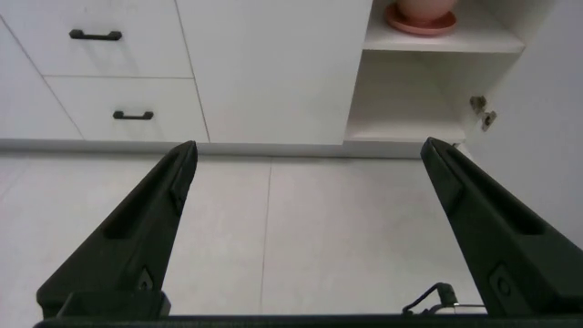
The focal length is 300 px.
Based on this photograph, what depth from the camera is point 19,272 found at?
0.71 meters

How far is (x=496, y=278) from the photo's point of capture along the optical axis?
0.09 meters

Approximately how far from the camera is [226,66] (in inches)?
26.82

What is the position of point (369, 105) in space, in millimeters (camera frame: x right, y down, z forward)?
(246, -208, 950)

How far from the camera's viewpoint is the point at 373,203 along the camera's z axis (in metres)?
0.85

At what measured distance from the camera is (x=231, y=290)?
0.70 meters

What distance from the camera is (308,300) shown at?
0.68 meters

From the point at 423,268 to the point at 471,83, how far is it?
52.7 centimetres

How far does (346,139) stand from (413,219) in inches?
11.16

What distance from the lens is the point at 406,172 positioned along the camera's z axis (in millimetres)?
927

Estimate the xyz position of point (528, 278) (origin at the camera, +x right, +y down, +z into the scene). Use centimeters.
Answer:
(5.8, 2.6, 7.4)

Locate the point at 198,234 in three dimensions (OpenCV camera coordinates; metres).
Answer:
(-0.241, 0.164, 0.783)

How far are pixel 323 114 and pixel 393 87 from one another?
372 millimetres

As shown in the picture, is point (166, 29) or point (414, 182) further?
point (414, 182)

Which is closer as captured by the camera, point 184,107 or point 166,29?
point 166,29

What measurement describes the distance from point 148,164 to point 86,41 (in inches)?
15.10

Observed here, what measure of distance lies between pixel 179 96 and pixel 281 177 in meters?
0.36

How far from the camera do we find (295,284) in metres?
0.71

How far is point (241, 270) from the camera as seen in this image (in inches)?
28.58

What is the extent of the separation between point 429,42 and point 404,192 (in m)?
0.41

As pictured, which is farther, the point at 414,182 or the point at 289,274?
the point at 414,182
